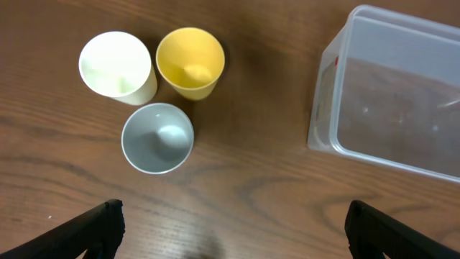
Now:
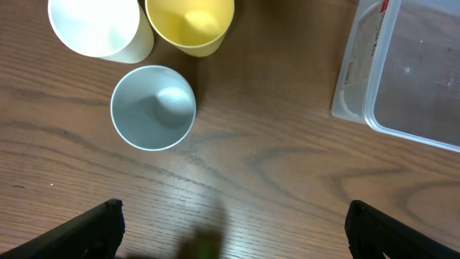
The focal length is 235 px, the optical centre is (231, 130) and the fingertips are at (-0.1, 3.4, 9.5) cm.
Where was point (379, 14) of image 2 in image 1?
[334, 66]
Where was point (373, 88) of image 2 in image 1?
[334, 120]
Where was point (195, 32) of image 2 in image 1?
[193, 79]
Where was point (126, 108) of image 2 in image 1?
[133, 140]
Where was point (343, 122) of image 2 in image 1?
[319, 154]
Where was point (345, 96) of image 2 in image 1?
[317, 131]
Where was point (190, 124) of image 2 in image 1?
[187, 155]
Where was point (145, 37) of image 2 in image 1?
[151, 84]
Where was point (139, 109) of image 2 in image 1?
[142, 143]
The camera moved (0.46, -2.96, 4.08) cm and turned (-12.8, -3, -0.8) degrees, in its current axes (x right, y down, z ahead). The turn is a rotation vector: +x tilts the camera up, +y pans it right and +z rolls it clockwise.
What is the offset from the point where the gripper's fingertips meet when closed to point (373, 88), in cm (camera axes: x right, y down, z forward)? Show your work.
Match in image 1: (334, 120)
Lens distortion: small
Without the rotation = (334, 120) rotated by (12.8, 3, 0.8) degrees = (354, 67)
Disparity in y = 67 - 88 = -21 px
Pixels from centre = 67 - 130 = -63 px
Depth = (focal length * move down - pixels from centre * move ahead) / disparity = (235 * (-2.96) - (-63) * 4.08) / (-21) = (-695.6 - (-257.04)) / (-21) = -438.56 / (-21) = 20.9 cm
Right of the camera ~ 12.8 cm
Down from the camera ~ -3.7 cm
Offset = (right, down, depth) - fingertips = (12.8, -3.7, 20.9) - (-0.1, 3.4, 9.5) = (12.9, -7.1, 11.4) cm
Would the fingertips close on that exact spot? no
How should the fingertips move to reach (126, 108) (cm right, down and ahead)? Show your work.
Match in image 1: (133, 140)
Lens distortion: small
Without the rotation = (133, 140) rotated by (12.8, 3, 0.8) degrees = (146, 86)
Disparity in y = 86 - 108 = -22 px
Pixels from centre = 86 - 130 = -44 px
Depth = (focal length * move down - pixels from centre * move ahead) / disparity = (235 * (-2.96) - (-44) * 4.08) / (-22) = (-695.6 - (-179.52)) / (-22) = -516.08 / (-22) = 23.5 cm
Right of the camera = (x - centre x) * depth / focal length = (126 - 231) * 23.5 / 235 = -10.5 cm
Down from the camera = (y - centre y) * depth / focal length = (108 - 130) * 23.5 / 235 = -2.2 cm
Offset = (right, down, depth) - fingertips = (-10.5, -2.2, 23.5) - (-0.1, 3.4, 9.5) = (-10.4, -5.6, 14.0) cm
Would the fingertips close on that exact spot? no
